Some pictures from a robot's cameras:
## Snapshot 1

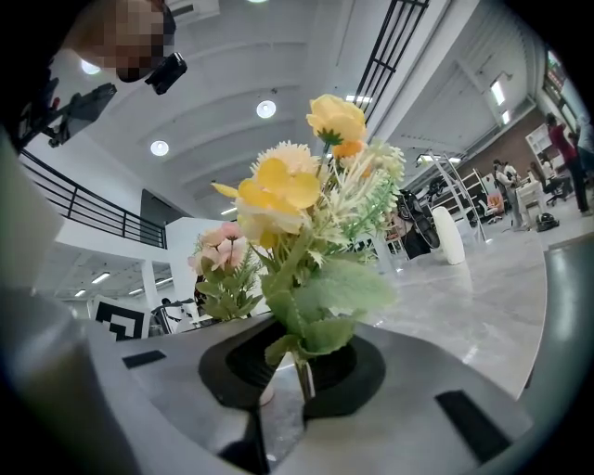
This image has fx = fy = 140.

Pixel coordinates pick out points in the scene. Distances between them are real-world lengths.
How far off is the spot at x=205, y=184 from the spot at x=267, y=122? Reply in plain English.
The spot at x=205, y=184 lies at a distance from the spot at x=267, y=122 of about 3.71m.
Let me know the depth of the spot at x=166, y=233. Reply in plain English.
The estimated depth of the spot at x=166, y=233 from the camera is 3.45m.
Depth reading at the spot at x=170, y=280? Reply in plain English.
The spot at x=170, y=280 is at a depth of 3.86m.
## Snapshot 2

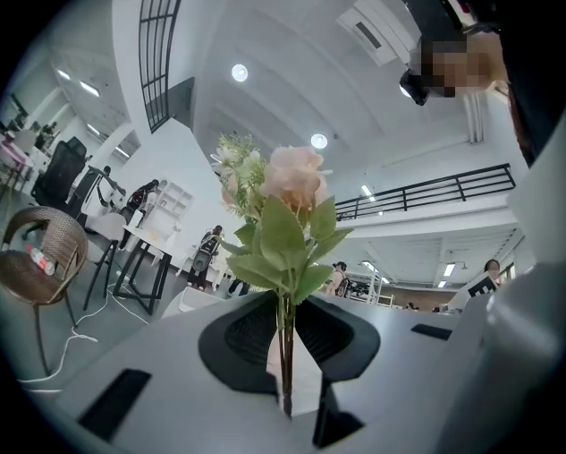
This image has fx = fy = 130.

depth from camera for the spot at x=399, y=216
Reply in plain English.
The z-distance from the camera to the spot at x=399, y=216 is 2.14m.
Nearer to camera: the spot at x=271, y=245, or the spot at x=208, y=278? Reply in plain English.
From the camera's viewpoint, the closer of the spot at x=271, y=245 and the spot at x=208, y=278 is the spot at x=271, y=245.
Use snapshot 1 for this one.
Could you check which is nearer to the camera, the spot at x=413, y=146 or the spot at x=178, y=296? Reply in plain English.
The spot at x=413, y=146 and the spot at x=178, y=296 differ in depth, and the closer of them is the spot at x=413, y=146.
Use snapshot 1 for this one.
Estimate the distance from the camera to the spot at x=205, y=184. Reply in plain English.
From the lens, the spot at x=205, y=184 is about 5.39m away.
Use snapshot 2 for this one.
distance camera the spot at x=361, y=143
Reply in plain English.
Looking through the camera, the spot at x=361, y=143 is about 3.92m away.
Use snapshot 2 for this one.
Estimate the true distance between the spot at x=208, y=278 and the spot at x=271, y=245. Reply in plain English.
Measured in 3D, the distance from the spot at x=208, y=278 to the spot at x=271, y=245 is 3.52m.
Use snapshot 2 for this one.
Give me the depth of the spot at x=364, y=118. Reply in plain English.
The distance between the lens and the spot at x=364, y=118 is 3.14m.
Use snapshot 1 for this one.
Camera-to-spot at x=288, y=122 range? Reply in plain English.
The estimated depth of the spot at x=288, y=122 from the camera is 4.32m.
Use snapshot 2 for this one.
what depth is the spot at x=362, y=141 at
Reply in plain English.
The camera's distance to the spot at x=362, y=141 comes out to 3.82m.
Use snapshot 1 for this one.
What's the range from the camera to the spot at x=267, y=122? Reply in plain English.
Looking through the camera, the spot at x=267, y=122 is about 4.11m away.
